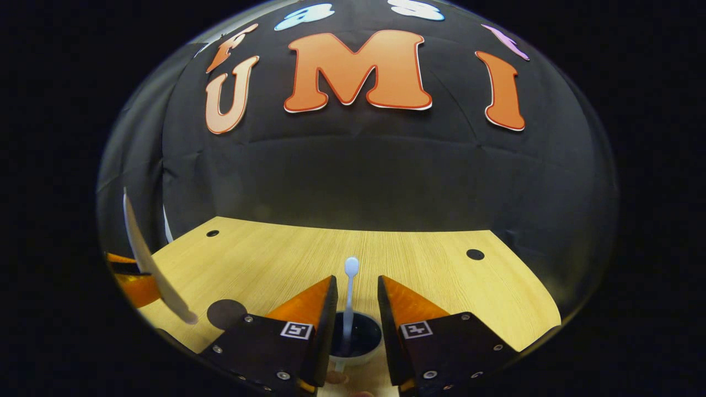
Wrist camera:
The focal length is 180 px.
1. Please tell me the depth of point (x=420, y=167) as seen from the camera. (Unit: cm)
about 40.0 cm
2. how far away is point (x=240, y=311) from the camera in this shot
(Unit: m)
about 0.198 m
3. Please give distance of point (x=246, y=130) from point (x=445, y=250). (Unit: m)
about 0.652 m
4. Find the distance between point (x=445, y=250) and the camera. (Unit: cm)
about 37.8 cm
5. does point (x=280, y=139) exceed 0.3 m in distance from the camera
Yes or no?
yes
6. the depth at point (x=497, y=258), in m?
about 0.302 m
